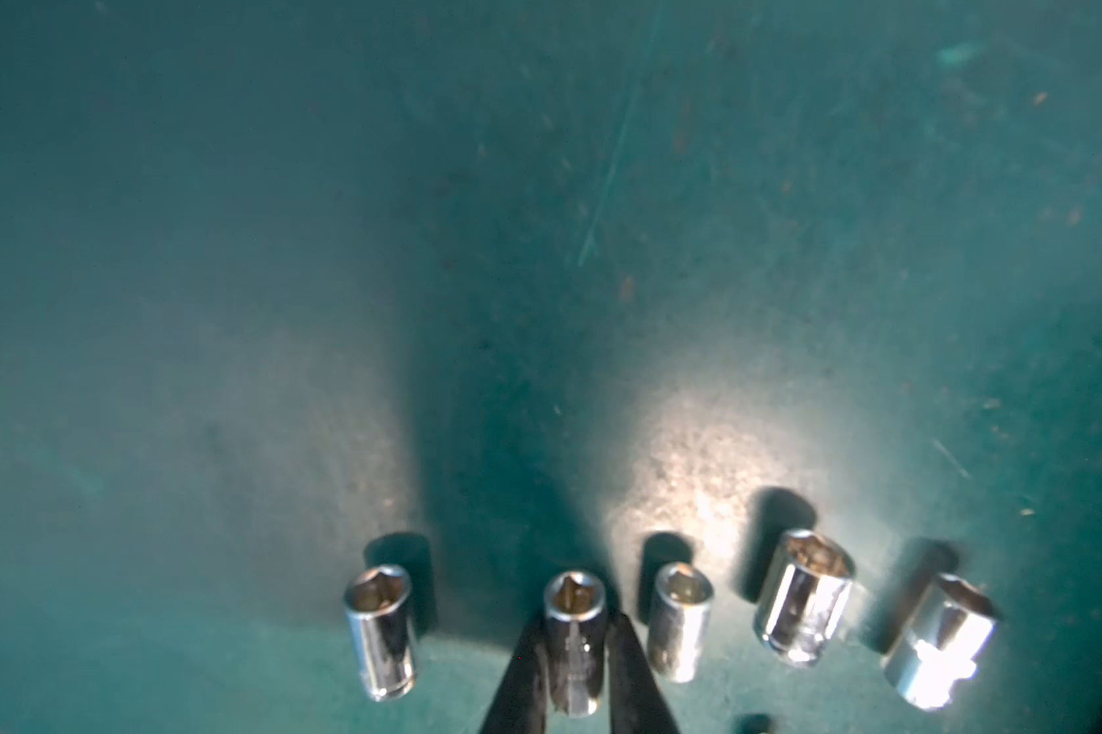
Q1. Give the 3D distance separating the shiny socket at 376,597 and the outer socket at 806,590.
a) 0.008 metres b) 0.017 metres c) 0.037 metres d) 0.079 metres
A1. d) 0.079 metres

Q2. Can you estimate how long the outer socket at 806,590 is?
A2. 0.024 metres

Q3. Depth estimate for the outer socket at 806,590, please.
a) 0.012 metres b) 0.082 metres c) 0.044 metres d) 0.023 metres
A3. b) 0.082 metres

